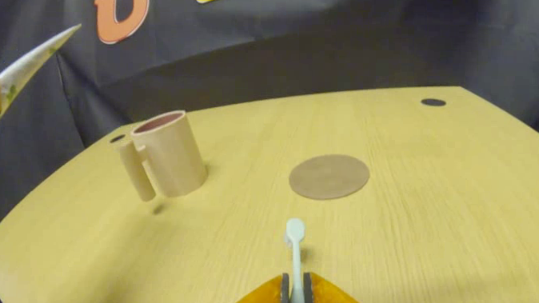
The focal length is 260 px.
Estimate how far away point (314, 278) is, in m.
0.134
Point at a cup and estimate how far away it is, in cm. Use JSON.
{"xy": [169, 152], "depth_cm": 28.4}
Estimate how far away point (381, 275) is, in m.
0.168
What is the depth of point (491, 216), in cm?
19.1
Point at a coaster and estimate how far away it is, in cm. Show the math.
Position in the image: (329, 175)
Edges: (289, 177), (369, 177)
Apparent size = 369 - 289 = 80 px
True size ≈ 9.7 cm
Depth = focal length * true size / apparent size = 260 * 9.7 / 80 = 31.5 cm
